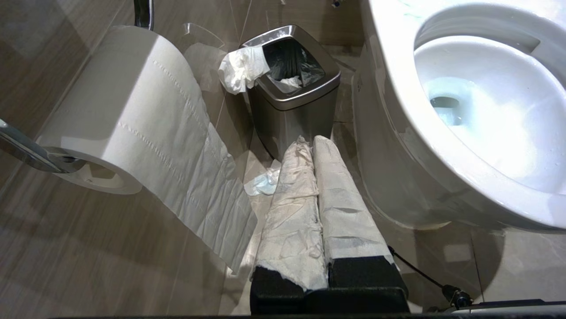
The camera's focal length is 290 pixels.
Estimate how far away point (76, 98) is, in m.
0.176
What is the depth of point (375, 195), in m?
0.731
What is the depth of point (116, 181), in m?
0.198
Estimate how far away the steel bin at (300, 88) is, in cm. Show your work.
Physical size ~ 22.6 cm
Edges: (249, 100), (340, 80)
Apparent size = sqrt((340 - 249)**2 + (100 - 80)**2) = 93 px
Distance from the camera = focal length * physical size / apparent size = 290 * 22.6 / 93 = 70.5 cm
